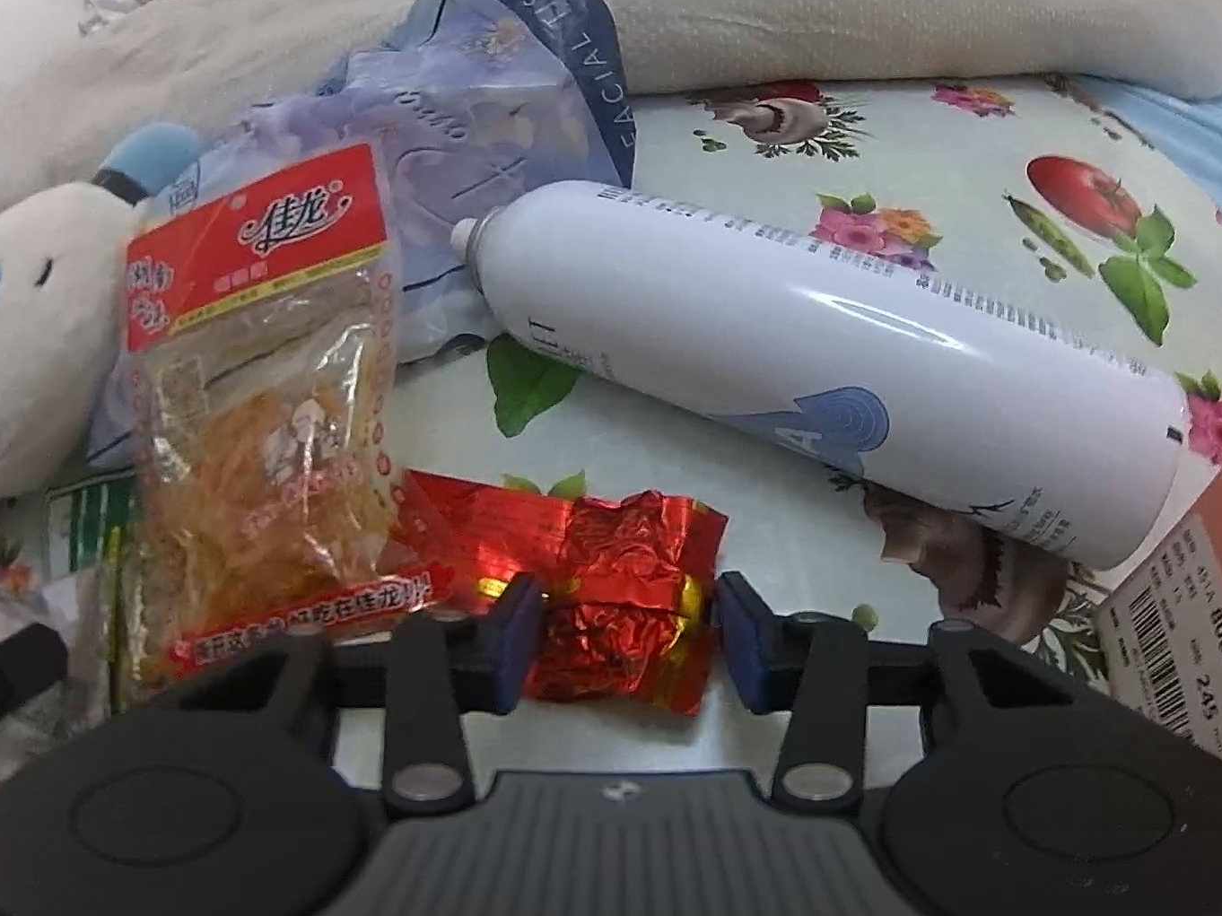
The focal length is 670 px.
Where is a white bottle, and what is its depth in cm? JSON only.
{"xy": [939, 392], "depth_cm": 14.8}
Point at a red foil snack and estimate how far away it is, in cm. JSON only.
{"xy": [625, 574], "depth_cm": 13.9}
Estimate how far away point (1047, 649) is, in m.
0.151
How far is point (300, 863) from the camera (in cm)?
4.1
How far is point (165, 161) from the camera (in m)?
0.212
